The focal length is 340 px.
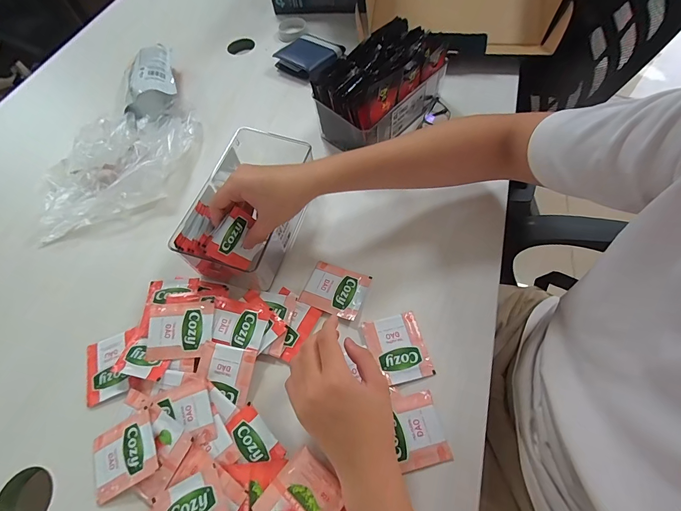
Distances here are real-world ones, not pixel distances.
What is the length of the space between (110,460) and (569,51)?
0.86 m

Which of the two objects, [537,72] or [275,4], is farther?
[275,4]

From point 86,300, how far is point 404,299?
437mm

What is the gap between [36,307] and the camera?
1.552 ft

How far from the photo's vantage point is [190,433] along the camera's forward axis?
1.156 feet

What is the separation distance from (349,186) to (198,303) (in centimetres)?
23.2

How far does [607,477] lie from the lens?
0.30 m

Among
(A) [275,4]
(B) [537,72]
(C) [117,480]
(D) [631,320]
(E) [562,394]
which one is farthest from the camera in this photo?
(A) [275,4]

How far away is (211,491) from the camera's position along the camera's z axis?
0.33 m

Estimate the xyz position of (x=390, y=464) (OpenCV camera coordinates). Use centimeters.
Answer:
(4.3, 17.8, 29.2)

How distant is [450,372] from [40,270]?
58.3cm

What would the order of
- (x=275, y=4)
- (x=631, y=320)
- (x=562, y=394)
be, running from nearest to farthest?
(x=631, y=320) < (x=562, y=394) < (x=275, y=4)

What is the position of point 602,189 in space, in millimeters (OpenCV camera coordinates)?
(239, -60, 311)

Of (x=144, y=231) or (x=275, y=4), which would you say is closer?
(x=144, y=231)

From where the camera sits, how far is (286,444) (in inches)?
13.62

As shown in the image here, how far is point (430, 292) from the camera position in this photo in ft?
1.40

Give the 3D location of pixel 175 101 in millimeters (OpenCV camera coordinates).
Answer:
(-296, -278, 616)

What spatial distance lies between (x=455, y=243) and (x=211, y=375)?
1.126 feet

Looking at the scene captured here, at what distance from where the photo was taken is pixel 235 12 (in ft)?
2.81

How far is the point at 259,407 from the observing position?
0.36 meters

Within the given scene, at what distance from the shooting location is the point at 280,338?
1.317 ft

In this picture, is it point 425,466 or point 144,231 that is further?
point 144,231

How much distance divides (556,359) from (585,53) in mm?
508
